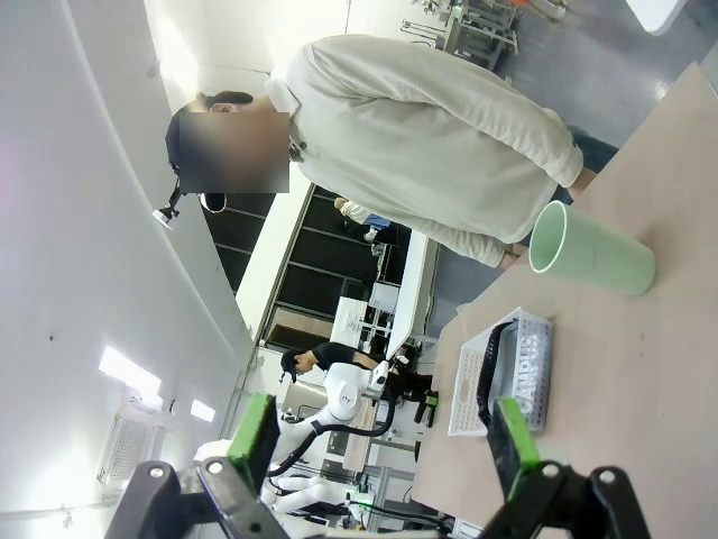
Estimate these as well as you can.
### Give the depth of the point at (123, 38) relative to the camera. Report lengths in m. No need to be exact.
1.6 m

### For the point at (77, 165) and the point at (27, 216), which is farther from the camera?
the point at (77, 165)

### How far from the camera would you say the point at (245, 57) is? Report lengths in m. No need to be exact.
3.8 m

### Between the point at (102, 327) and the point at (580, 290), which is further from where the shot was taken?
the point at (102, 327)

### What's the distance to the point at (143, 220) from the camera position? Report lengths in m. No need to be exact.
2.3 m

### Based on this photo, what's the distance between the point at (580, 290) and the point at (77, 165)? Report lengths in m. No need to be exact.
2.1 m

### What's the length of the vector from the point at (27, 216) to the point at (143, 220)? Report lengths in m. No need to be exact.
1.0 m

